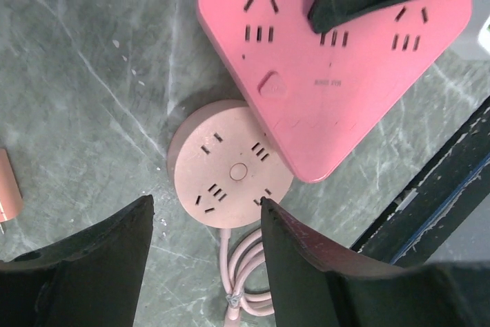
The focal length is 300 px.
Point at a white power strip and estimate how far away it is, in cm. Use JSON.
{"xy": [482, 43], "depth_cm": 25.6}
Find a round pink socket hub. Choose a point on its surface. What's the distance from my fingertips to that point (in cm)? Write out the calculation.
Where the fingertips would meet: at (206, 202), depth ≈ 14.9 cm
Round pink socket hub: at (228, 171), depth ≈ 22.7 cm
Forward = object depth − fingertip depth = 22.7 − 14.9 = 7.8 cm
Right of the fingertips ≈ 1.4 cm
Down from the fingertips ≈ -1.5 cm
Total distance = √(forward² + right² + down²) = √(7.8² + 1.4² + (-1.5)²) = 8.1 cm
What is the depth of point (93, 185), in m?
0.23
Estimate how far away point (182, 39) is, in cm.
21.0
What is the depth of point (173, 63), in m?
0.21
